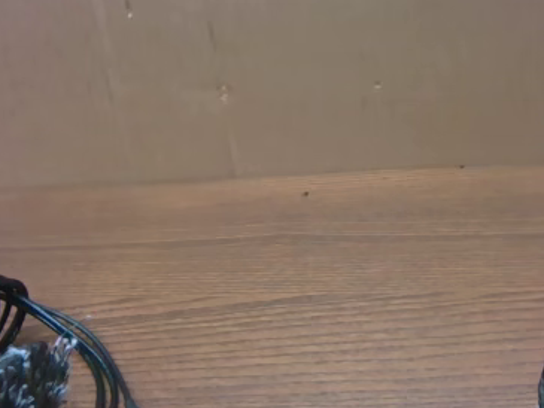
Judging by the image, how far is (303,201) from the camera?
56.7cm

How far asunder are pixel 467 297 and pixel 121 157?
0.49 m

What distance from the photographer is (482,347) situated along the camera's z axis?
33.0 cm

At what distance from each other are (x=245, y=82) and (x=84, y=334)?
0.34 m

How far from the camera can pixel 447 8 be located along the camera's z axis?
0.52 metres

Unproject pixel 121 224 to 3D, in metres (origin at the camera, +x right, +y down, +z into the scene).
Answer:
(-0.174, 0.023, 0.577)

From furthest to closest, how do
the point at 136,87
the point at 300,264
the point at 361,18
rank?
the point at 136,87 > the point at 361,18 > the point at 300,264

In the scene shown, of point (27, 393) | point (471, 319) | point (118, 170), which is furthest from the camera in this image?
point (118, 170)

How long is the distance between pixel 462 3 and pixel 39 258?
0.54 metres

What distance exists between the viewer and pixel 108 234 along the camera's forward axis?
55.8 cm

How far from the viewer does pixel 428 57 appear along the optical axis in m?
0.55

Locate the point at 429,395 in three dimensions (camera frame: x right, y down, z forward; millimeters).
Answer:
(100, 121, 302)

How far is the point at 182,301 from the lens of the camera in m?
0.43

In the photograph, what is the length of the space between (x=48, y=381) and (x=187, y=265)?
0.39 metres

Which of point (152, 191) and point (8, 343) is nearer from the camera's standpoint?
point (8, 343)

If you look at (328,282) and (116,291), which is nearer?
(328,282)

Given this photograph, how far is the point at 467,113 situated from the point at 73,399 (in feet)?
1.64

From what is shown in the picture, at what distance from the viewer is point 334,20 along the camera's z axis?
548 millimetres

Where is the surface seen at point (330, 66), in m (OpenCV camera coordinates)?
(0.070, -0.165, 0.572)

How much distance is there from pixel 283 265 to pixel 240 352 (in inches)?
4.38

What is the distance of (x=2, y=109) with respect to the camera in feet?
2.20

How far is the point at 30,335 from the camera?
1.356ft

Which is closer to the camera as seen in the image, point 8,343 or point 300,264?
point 8,343
